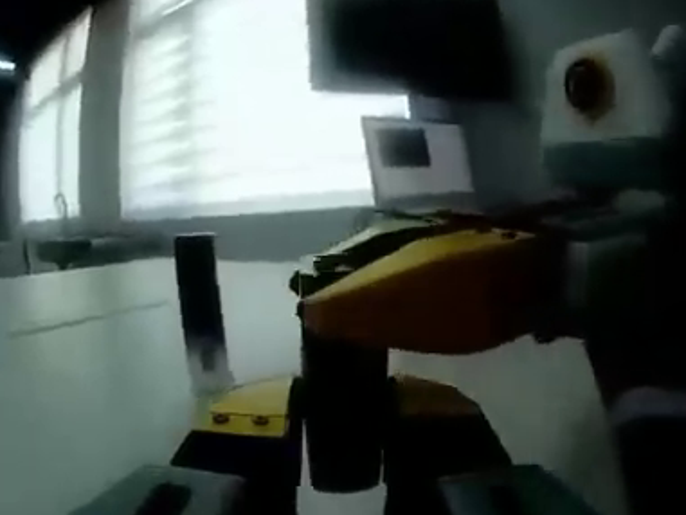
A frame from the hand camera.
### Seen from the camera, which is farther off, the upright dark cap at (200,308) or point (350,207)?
Point (350,207)

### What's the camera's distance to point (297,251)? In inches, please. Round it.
About 58 in

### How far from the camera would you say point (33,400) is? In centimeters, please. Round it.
About 22 cm

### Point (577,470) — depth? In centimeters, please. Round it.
About 15 cm

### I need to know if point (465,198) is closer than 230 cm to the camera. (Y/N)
Y

